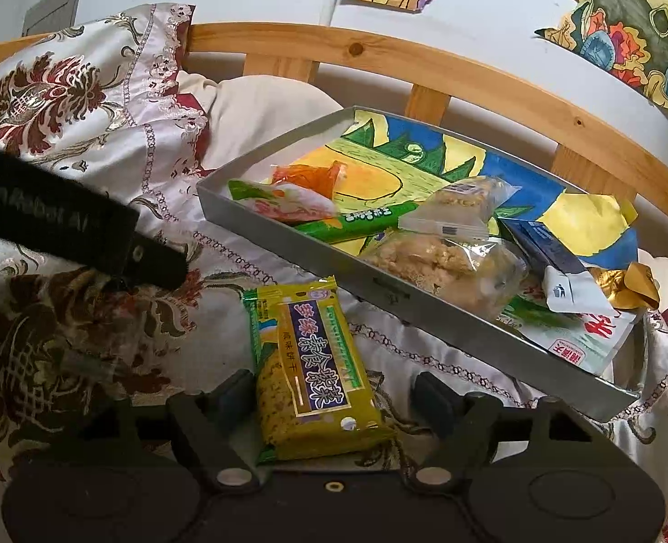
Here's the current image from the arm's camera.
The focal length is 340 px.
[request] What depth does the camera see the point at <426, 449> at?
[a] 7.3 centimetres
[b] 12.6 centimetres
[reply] [b]
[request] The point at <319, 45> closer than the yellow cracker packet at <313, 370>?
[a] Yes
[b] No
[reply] [b]
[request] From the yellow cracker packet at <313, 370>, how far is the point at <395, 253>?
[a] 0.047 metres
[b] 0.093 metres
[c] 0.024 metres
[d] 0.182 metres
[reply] [b]
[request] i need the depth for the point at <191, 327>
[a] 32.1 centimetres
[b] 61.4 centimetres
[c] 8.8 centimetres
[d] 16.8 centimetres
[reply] [d]
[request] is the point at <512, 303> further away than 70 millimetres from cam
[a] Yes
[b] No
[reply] [a]
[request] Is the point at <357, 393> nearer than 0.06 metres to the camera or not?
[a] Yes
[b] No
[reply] [b]
